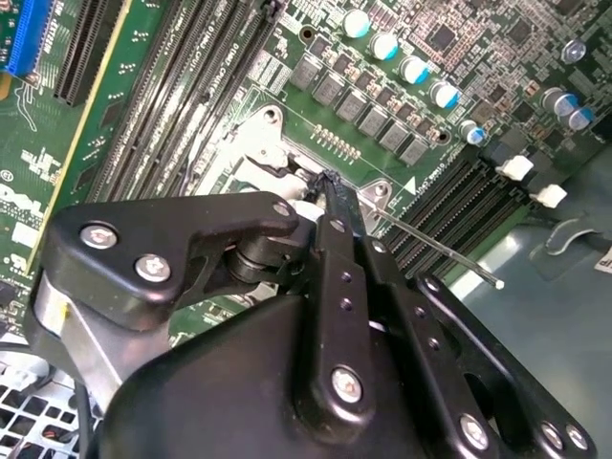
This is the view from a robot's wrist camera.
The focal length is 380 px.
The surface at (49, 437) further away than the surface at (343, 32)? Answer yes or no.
yes
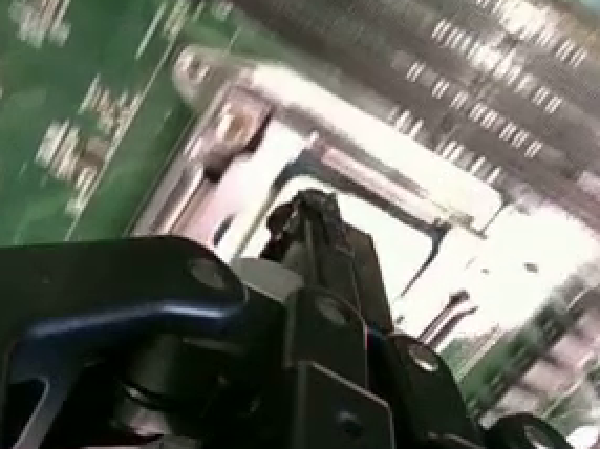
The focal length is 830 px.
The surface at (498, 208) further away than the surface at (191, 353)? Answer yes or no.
yes
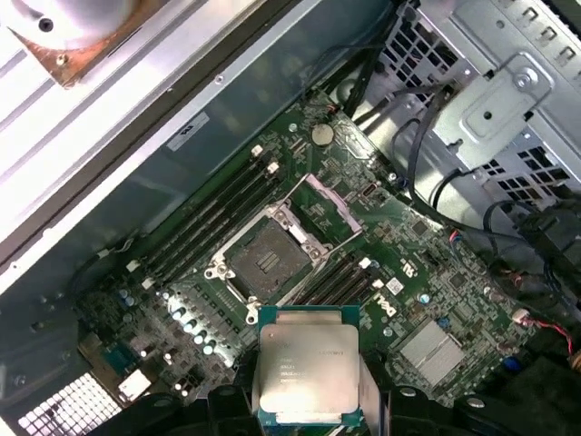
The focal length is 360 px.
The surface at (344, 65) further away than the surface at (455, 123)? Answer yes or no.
yes
